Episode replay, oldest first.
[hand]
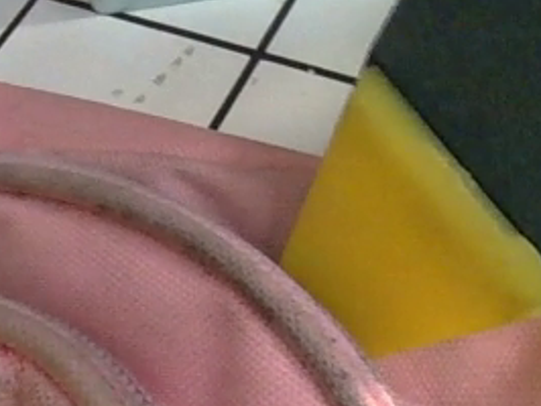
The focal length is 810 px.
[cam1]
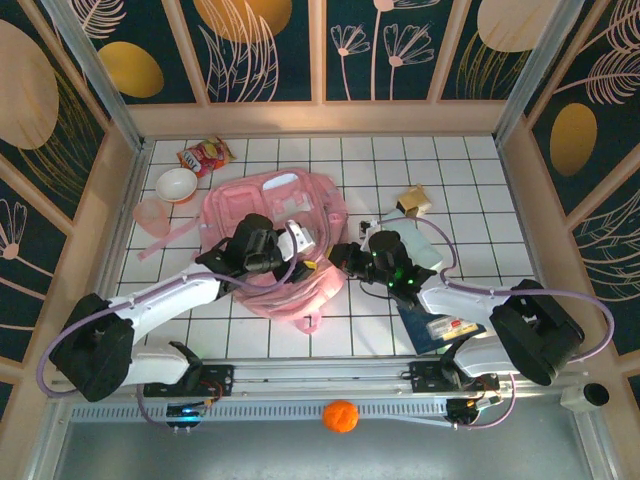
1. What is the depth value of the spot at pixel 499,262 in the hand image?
About 3.6 inches.
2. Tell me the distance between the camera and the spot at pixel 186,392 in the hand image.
About 4.1 inches.
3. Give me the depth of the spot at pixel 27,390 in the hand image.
About 3.7 inches.
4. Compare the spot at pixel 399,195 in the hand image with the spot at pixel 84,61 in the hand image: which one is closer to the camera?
The spot at pixel 399,195 in the hand image.
